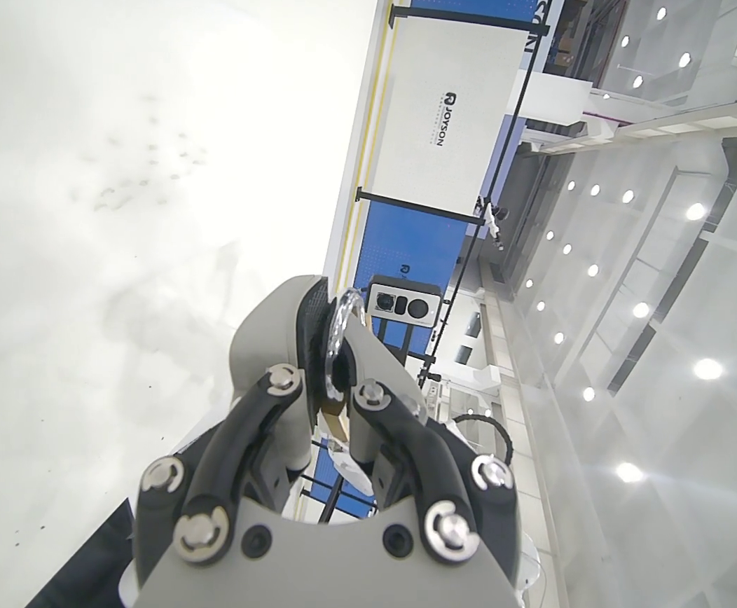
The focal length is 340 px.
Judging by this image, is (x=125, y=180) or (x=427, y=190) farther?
(x=427, y=190)

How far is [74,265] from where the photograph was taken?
18.7cm

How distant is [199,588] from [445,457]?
0.055 meters

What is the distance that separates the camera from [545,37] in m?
2.648

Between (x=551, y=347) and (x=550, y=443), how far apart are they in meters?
1.621

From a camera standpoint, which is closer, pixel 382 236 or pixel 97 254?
pixel 97 254

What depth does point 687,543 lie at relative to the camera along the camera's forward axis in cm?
328.5

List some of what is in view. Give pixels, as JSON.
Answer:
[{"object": "small brass padlock", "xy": [333, 420]}]

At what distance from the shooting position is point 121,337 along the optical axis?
0.243 m

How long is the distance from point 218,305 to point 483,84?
3072mm

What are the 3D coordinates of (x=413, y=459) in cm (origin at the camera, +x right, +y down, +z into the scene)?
(1.0, 3.5, 7.6)

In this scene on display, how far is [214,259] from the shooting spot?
330 millimetres

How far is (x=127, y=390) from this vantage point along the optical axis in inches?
10.64

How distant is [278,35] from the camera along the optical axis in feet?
1.010

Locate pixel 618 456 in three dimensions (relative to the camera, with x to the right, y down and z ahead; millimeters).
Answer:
(3201, 1946, 4357)

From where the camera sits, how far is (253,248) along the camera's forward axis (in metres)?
0.402

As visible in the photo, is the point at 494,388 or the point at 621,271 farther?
the point at 494,388

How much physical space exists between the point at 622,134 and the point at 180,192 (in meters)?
6.065
